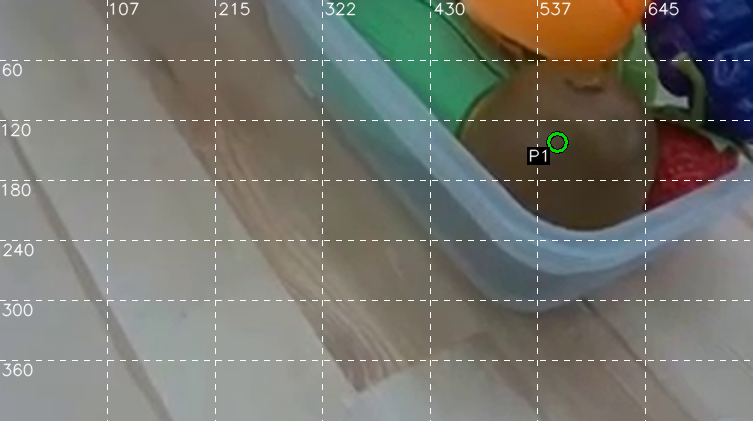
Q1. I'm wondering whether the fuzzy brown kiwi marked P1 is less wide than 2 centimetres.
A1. no

